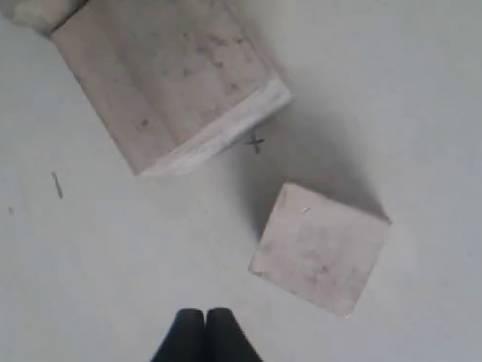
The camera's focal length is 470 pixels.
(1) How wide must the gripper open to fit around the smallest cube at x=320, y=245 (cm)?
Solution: 3.9
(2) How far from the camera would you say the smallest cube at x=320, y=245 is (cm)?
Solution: 16.8
